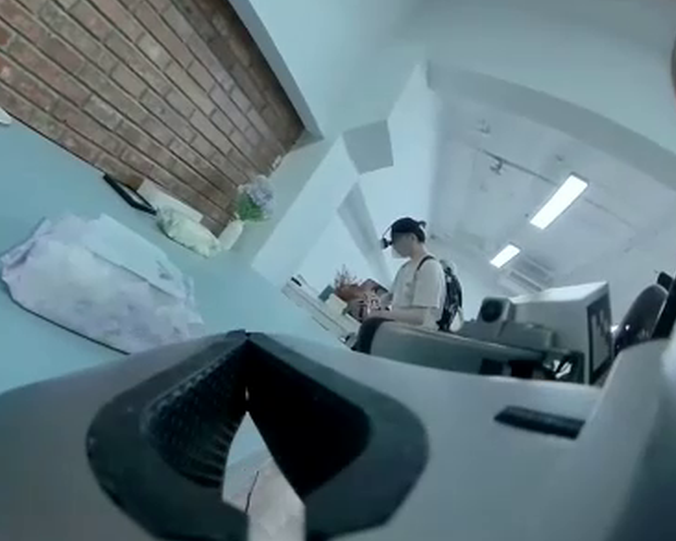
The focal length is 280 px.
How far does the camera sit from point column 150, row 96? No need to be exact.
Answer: 57 cm
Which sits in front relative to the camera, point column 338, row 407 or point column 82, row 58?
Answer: Point column 338, row 407
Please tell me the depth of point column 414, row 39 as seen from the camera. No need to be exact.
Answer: 124 cm
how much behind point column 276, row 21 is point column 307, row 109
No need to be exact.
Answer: 39 cm
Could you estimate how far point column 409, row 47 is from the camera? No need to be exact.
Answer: 123 cm
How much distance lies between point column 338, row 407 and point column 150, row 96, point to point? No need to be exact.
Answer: 90 cm
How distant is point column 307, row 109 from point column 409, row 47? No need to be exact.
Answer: 76 cm
